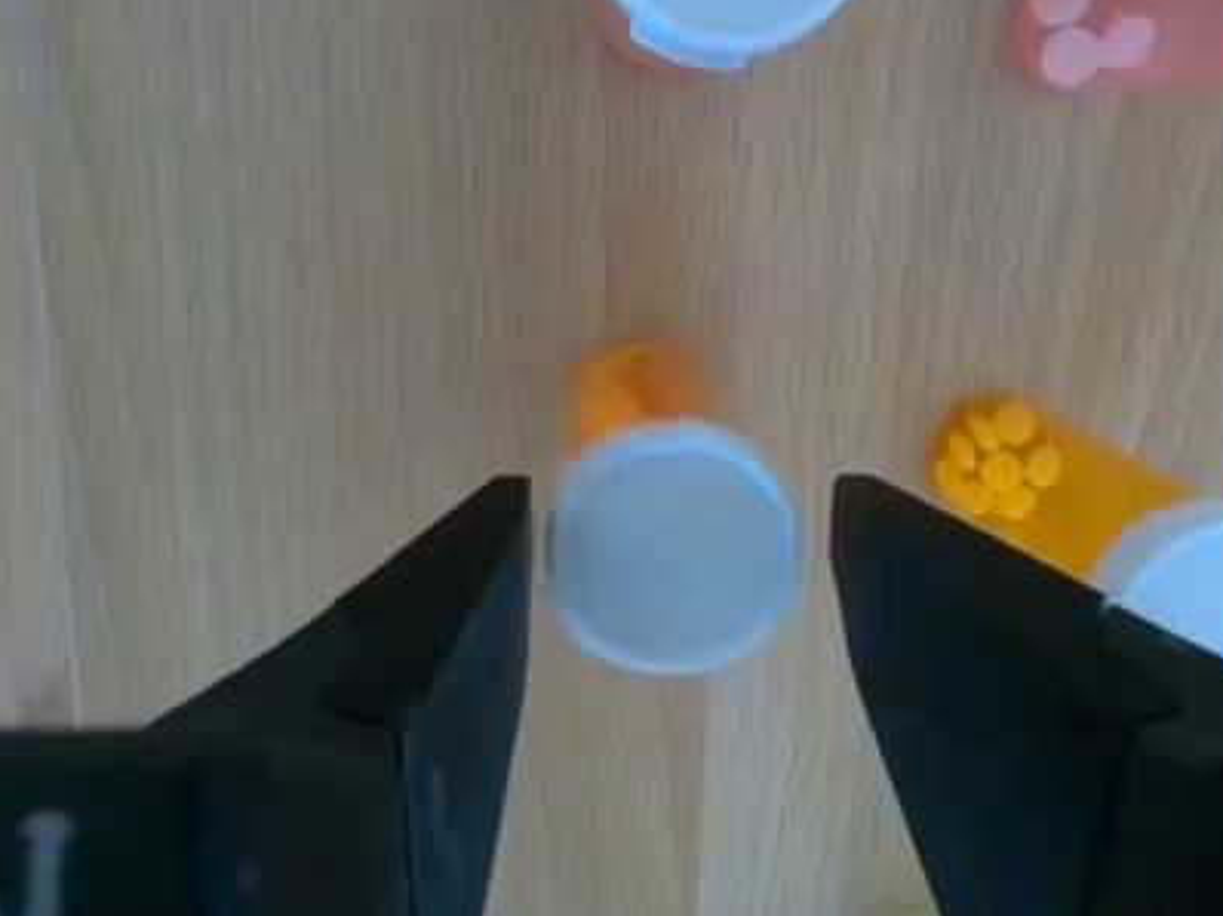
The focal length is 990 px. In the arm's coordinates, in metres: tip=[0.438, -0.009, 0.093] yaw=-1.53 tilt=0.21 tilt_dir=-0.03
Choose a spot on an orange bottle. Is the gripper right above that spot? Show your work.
Orange bottle: pixel (628, 388)
Where the gripper would land: (675, 537)
Gap right in the picture ≈ -0.003 m
Gap up in the picture ≈ 0.010 m
Picture right, in the arm's axes = (cos(yaw), sin(yaw)) = (cos(-1.53), sin(-1.53)) = (0.041, -0.999)
Picture up, in the arm's axes = (-sin(yaw), cos(yaw)) = (0.999, 0.041)
Move = gap right × picture right + gap up × picture up = -0.003 × (0.041, -0.999) + 0.010 × (0.999, 0.041) = (0.010, 0.003) m
New position = tip + move = (0.438, -0.009) + (0.010, 0.003) = (0.448, -0.006) m
Length of the move = √(0.010² + 0.003²) = 0.010 m
Lined up (within 0.02 m)? 0.010 < 0.02, so yes
